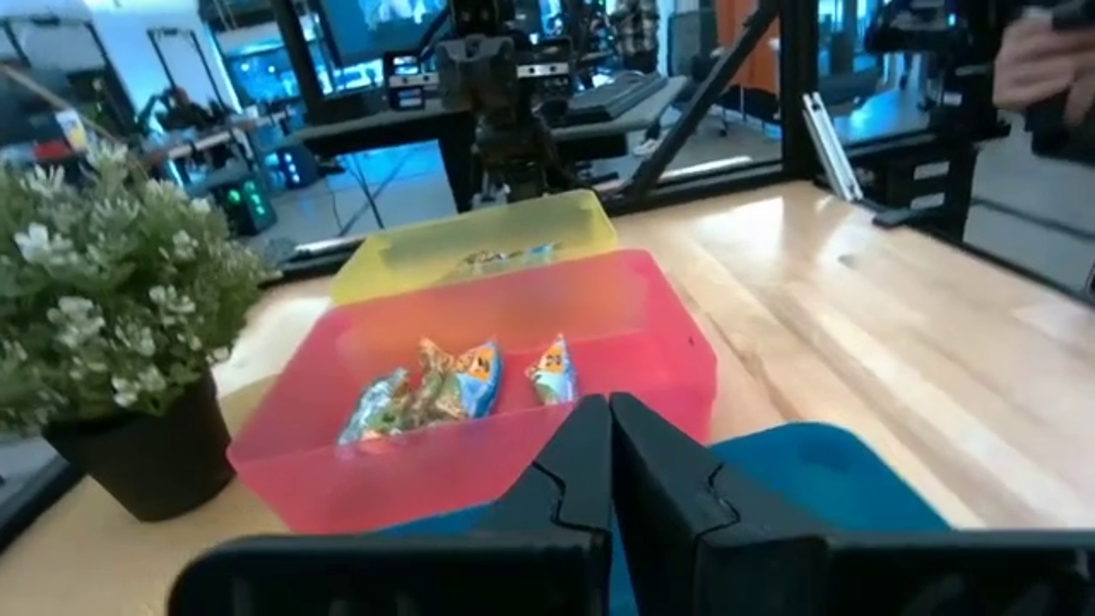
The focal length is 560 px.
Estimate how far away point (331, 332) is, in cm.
41.6
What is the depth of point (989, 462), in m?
0.28
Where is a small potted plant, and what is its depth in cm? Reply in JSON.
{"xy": [130, 281], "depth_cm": 29.6}
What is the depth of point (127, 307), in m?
0.28
